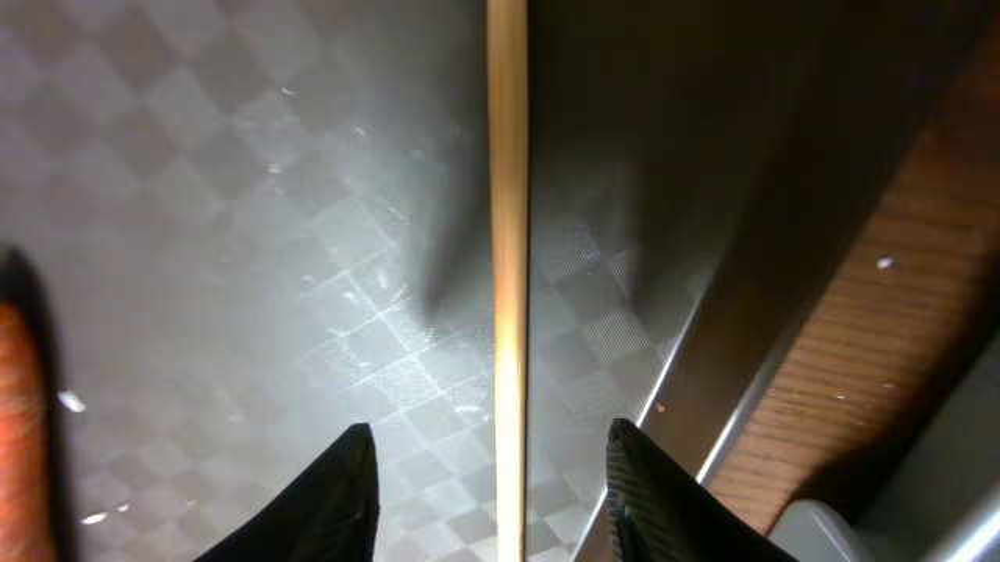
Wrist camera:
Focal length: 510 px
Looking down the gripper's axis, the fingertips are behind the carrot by 2 cm.
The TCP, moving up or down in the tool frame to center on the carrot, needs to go 5 cm down.
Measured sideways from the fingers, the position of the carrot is 13 cm to the left.
